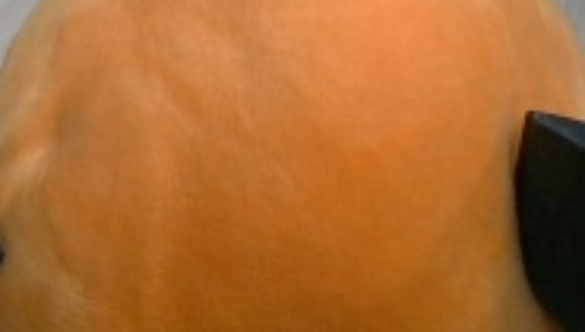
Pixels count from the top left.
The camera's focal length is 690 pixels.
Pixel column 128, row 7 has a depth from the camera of 93 mm.
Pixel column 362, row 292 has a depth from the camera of 84 mm.
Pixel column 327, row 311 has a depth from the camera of 84 mm.
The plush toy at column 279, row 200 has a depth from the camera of 84 mm.
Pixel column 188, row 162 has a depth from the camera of 85 mm.
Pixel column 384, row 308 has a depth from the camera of 85 mm.
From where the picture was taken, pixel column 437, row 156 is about 89 mm away.
